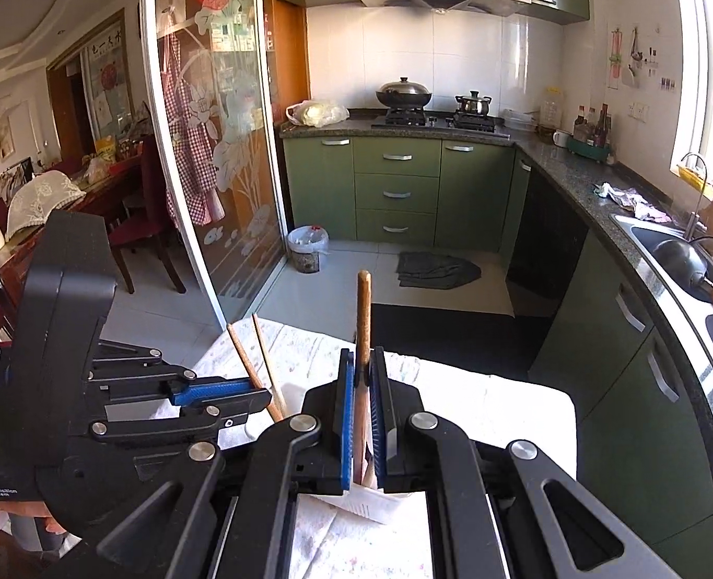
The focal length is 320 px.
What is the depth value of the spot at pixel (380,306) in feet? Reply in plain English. The camera is separated from the spot at pixel (380,306) by 5 feet.
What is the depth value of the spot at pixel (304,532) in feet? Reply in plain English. The camera is separated from the spot at pixel (304,532) by 1 foot.
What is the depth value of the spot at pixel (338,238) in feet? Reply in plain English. The camera is separated from the spot at pixel (338,238) by 7 feet.
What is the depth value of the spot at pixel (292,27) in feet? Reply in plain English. The camera is separated from the spot at pixel (292,27) by 5 feet.
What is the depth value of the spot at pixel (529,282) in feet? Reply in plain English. The camera is separated from the spot at pixel (529,282) by 4 feet.
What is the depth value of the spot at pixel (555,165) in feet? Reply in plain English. The camera is separated from the spot at pixel (555,165) by 4 feet.
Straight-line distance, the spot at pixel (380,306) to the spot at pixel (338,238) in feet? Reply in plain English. The straight-line distance between the spot at pixel (380,306) and the spot at pixel (338,238) is 2 feet.
